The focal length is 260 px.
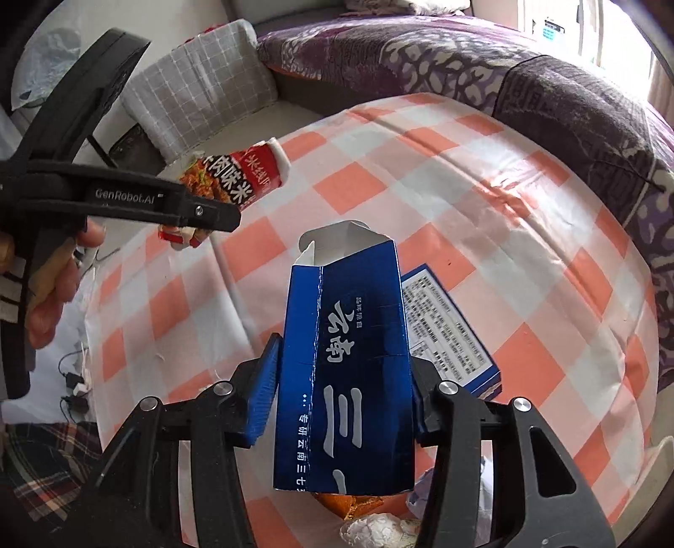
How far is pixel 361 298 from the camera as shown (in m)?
0.104

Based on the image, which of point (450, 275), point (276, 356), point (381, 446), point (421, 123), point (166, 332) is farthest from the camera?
point (421, 123)

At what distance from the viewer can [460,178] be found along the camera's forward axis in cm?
21.6

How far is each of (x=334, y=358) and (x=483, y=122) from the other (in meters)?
0.366

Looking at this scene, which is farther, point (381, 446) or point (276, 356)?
point (276, 356)

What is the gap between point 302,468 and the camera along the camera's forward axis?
7.2 centimetres

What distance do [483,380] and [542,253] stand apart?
0.120m

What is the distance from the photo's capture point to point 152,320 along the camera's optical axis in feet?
0.717

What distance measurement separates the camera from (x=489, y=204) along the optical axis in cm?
19.6

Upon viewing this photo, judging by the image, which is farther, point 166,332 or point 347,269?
point 166,332

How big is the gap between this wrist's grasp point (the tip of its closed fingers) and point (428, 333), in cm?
5.9

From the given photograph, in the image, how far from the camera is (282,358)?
98 mm

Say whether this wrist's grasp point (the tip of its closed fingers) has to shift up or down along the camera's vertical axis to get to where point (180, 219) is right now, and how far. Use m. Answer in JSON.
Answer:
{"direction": "up", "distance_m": 0.060}

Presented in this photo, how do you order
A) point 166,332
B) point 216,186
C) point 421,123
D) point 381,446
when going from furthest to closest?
point 421,123 → point 166,332 → point 216,186 → point 381,446

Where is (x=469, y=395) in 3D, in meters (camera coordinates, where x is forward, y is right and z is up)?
(0.069, 0.042, -0.038)

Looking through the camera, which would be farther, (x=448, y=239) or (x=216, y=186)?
(x=448, y=239)

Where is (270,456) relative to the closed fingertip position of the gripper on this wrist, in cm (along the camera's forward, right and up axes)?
(1.4, -4.7, -8.8)

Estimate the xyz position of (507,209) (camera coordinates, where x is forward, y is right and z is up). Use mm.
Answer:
(189, 150, 58)

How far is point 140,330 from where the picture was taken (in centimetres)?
21.5

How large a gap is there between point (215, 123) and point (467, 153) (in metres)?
1.192

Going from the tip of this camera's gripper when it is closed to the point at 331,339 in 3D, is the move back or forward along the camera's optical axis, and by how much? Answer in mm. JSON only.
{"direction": "back", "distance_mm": 30}

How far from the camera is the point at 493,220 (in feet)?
0.622

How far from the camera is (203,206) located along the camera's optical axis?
124 millimetres

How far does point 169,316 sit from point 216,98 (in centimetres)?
115.1

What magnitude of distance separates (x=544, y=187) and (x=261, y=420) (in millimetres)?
309

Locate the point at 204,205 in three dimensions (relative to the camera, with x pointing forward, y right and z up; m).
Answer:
(0.125, -0.072, 0.038)

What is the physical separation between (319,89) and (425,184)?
0.746 metres
